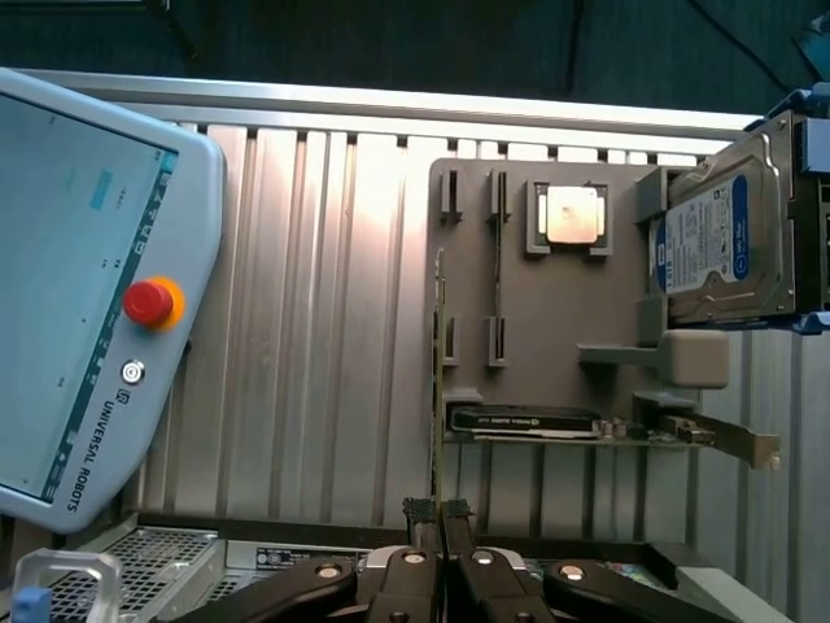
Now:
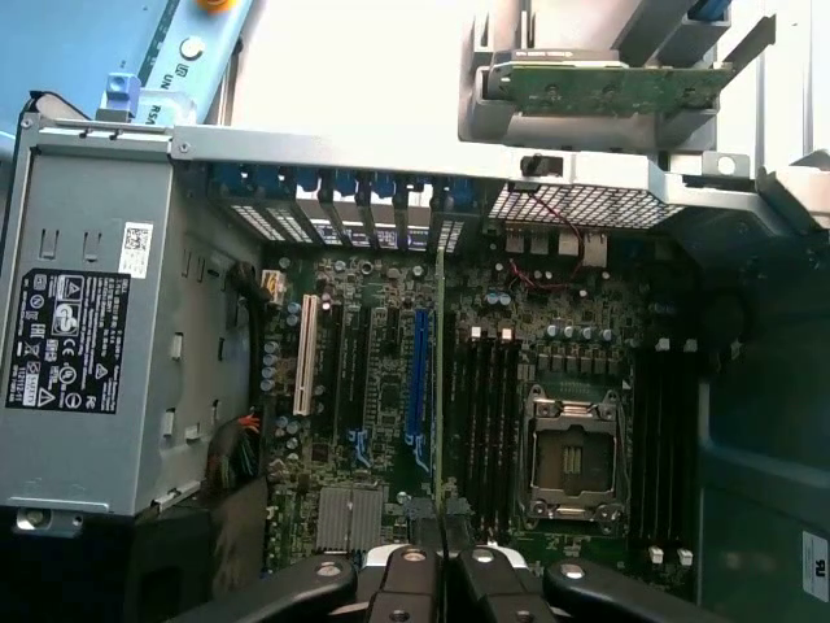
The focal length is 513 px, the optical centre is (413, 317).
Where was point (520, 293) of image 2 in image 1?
out of view
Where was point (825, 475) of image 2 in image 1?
out of view
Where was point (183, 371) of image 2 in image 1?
out of view
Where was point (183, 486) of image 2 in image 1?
out of view
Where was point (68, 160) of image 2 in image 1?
out of view
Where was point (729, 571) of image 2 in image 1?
out of view
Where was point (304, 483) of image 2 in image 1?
out of view
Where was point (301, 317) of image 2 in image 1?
out of view
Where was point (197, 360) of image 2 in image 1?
out of view
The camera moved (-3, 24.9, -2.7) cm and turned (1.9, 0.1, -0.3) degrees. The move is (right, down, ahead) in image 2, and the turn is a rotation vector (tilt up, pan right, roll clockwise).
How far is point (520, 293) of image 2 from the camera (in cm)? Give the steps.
Same point in image 1: out of view, so can't triangulate
Depth ~ 38.2 cm
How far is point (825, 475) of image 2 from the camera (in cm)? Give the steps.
Same point in image 1: out of view, so can't triangulate
Depth ~ 25.8 cm
